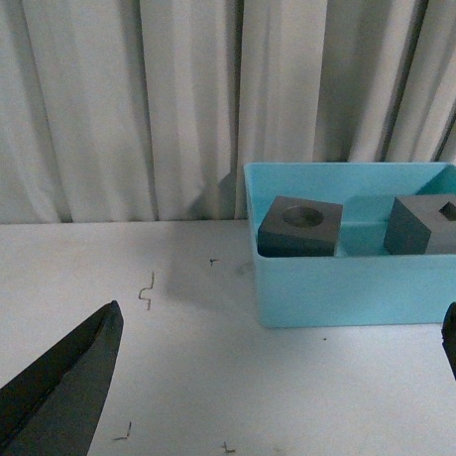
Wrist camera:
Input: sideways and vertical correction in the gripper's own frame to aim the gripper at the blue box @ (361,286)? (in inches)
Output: 4.6 inches right, 7.4 inches down
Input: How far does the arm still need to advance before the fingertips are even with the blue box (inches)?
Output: About 9.4 inches
